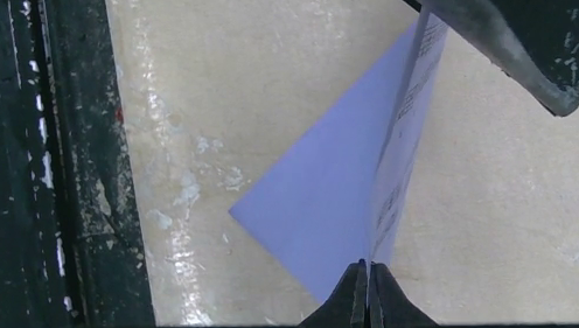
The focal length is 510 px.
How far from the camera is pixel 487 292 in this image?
260 mm

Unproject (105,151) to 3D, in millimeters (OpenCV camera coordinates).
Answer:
(-98, -7, 296)

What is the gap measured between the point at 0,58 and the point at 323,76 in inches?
6.81

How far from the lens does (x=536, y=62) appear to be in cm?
8.3

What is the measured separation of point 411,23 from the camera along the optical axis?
0.28m

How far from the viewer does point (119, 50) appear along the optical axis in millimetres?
295

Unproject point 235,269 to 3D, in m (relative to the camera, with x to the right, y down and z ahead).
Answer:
(-0.027, 0.055, 0.277)

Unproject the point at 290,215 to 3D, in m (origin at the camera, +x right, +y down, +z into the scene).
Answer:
(0.001, 0.027, 0.273)

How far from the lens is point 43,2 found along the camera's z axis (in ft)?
1.00

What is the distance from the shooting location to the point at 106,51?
299 mm

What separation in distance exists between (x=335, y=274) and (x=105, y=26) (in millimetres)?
187

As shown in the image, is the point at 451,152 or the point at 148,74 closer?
the point at 451,152

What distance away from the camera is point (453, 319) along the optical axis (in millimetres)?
261

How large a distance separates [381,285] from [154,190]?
0.636 ft

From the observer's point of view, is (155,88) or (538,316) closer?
(538,316)

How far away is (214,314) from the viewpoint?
27.6 centimetres

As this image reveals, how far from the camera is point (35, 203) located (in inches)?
11.36

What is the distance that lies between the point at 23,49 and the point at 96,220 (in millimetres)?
100

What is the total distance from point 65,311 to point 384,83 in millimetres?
204

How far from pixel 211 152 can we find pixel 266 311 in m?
0.09
